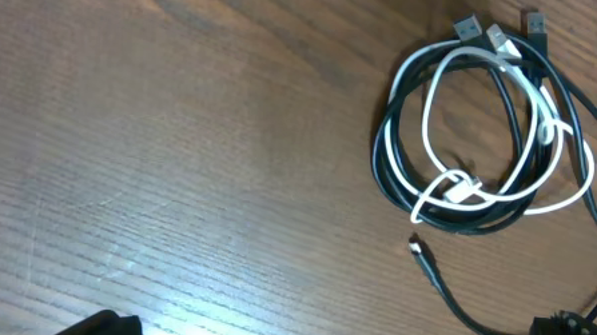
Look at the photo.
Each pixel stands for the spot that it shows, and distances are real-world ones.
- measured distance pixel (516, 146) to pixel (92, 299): 0.265 metres
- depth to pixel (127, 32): 0.237 metres
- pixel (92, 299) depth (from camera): 0.242 metres
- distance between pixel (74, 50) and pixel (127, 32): 0.028 metres
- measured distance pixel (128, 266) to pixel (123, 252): 0.008 metres
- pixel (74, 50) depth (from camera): 0.235 metres
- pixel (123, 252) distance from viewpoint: 0.243 metres
